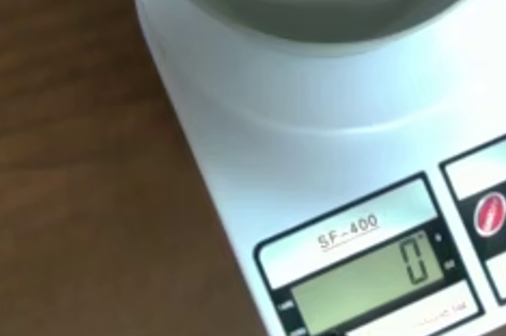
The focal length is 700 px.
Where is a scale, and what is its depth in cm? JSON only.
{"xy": [436, 192], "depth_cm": 25.2}
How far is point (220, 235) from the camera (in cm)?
26.7
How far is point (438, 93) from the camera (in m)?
0.242
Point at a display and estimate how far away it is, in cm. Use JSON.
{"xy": [369, 281], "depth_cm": 24.8}
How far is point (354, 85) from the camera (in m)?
0.238
